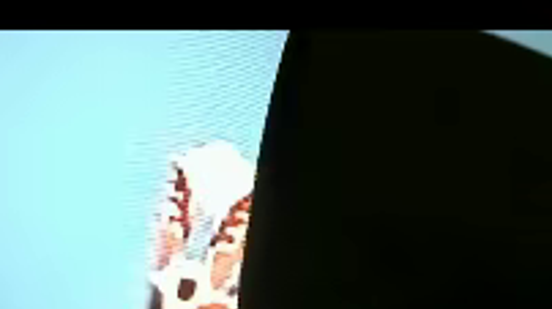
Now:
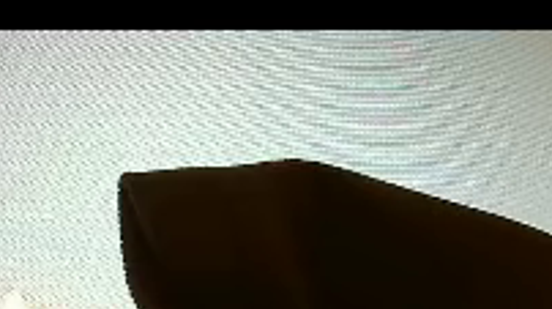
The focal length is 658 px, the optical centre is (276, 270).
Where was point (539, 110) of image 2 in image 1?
out of view
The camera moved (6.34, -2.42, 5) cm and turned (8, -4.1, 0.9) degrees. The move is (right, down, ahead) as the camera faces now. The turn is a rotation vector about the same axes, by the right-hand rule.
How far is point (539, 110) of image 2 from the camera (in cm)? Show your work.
In image 1: out of view, so can't triangulate
Estimated depth ≈ 19.1 cm
